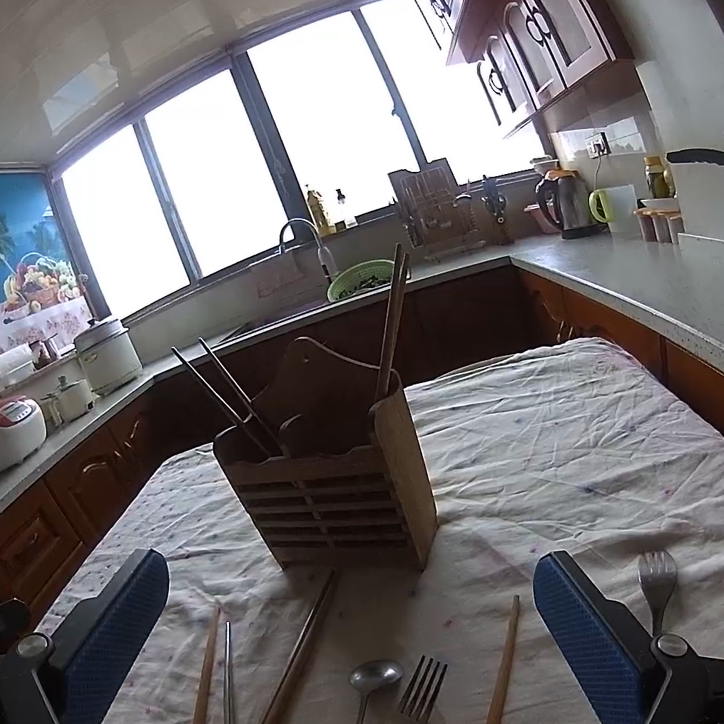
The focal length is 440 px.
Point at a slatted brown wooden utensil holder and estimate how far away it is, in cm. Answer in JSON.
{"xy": [348, 496], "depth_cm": 32.1}
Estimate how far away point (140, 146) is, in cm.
189.9
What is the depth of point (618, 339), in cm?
67.0
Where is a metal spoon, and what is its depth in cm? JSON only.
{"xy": [376, 673], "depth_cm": 25.2}
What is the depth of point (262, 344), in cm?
154.4
